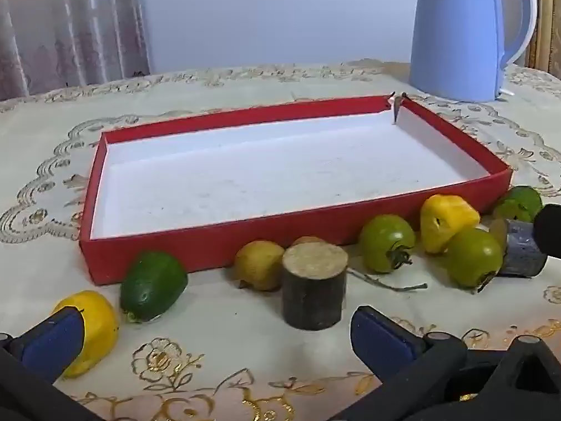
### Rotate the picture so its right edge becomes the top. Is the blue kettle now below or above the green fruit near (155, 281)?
Above.

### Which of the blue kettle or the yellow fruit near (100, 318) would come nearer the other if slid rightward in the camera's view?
The yellow fruit.

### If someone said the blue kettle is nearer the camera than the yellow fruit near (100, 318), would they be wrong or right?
Wrong.

